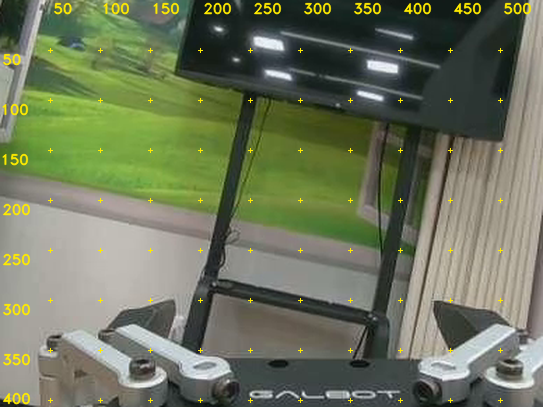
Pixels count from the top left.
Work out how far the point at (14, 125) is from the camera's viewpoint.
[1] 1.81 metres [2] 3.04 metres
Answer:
1
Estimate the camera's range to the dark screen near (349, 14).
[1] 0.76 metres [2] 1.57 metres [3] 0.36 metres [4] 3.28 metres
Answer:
2
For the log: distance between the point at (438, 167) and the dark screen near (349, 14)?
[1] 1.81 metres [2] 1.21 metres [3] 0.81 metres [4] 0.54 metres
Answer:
4
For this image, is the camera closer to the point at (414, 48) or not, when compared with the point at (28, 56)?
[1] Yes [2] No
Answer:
1
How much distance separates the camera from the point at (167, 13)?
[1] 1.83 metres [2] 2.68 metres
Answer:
1
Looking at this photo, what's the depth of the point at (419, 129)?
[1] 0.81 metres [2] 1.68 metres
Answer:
2
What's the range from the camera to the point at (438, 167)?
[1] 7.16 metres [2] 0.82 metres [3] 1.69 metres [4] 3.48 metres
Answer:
3
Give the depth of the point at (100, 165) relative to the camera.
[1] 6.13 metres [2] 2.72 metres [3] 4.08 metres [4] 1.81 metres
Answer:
4
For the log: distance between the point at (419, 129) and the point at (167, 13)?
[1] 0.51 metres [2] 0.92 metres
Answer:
2
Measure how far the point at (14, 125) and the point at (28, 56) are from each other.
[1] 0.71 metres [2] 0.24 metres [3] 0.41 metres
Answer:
2
